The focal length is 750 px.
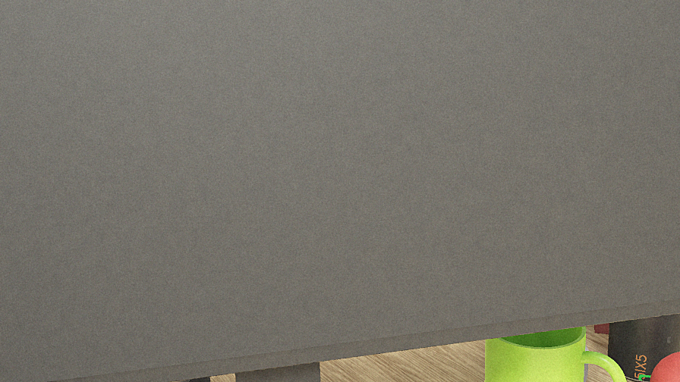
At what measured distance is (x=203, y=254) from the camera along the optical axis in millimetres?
449

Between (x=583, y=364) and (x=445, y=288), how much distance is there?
0.199 m

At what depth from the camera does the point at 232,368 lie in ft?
1.552

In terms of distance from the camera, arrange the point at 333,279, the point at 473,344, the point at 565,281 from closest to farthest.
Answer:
the point at 333,279
the point at 565,281
the point at 473,344

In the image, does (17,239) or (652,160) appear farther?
(652,160)

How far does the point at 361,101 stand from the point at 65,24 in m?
0.167

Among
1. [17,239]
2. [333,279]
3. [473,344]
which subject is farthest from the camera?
[473,344]

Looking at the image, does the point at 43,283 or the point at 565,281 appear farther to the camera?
the point at 565,281

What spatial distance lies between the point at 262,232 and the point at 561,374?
29.1cm

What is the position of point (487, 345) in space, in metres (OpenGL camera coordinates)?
(0.123, -0.129, -0.627)

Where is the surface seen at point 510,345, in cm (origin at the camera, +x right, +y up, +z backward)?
(13.5, -12.3, -59.9)

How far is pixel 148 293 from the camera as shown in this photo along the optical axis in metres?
0.449

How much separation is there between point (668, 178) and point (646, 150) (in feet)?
0.088

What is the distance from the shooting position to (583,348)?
610mm

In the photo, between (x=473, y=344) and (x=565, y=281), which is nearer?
(x=565, y=281)

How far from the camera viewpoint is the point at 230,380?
751 millimetres

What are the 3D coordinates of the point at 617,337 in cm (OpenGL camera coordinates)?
(26.3, -13.9, -71.6)

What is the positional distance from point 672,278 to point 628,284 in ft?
0.110

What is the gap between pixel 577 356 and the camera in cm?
60.2

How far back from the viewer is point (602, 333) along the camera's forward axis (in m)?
0.809

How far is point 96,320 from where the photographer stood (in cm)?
44.7

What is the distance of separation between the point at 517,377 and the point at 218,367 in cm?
25.8

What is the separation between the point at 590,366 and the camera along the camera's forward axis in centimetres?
74.6
